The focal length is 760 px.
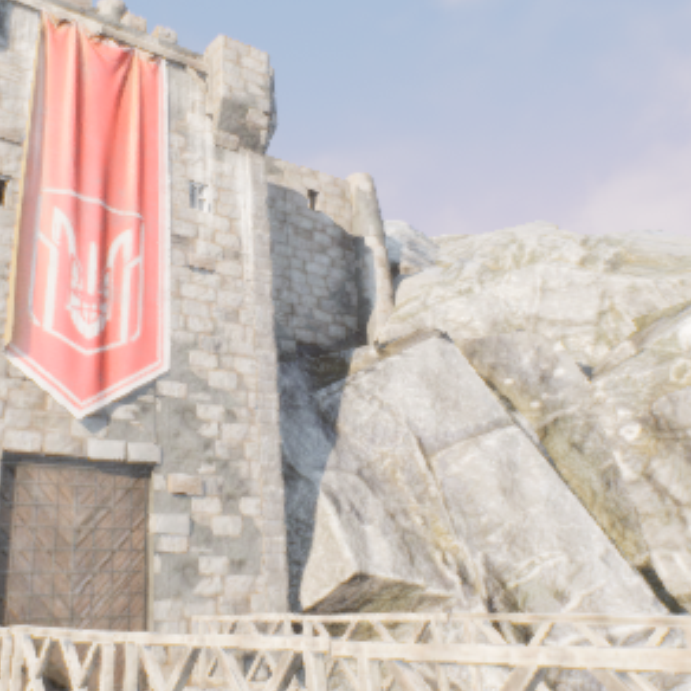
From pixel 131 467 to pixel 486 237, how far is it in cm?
1822

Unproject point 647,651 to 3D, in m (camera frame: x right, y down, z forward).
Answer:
(1.13, 1.17, 3.25)

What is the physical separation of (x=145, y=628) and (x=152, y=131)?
10.5 meters

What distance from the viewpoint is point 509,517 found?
18.9 metres

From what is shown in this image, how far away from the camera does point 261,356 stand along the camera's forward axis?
16.9 m

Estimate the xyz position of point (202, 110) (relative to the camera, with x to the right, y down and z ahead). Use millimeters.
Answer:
(-3551, -5807, 17892)

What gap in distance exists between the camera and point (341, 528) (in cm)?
1727

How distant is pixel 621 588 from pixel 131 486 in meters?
11.0

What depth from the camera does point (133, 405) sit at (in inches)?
573

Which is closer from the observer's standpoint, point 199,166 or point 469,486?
point 199,166

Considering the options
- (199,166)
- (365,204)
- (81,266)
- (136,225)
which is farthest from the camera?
(365,204)

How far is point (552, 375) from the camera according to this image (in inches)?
901

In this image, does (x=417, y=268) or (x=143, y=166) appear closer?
(x=143, y=166)

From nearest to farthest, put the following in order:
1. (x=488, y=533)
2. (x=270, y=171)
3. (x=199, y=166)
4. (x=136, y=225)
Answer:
(x=136, y=225), (x=199, y=166), (x=488, y=533), (x=270, y=171)

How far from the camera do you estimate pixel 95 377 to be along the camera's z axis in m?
13.9

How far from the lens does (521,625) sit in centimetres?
1737

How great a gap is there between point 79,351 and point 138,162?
15.4ft

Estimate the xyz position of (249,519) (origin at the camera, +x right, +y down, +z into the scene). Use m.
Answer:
(-2.05, 3.50, 15.64)

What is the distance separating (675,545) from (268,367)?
1031 cm

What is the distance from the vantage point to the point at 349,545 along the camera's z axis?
668 inches

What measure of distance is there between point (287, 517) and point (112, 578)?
4.94m

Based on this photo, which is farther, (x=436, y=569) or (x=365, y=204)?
(x=365, y=204)

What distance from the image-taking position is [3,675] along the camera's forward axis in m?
8.86
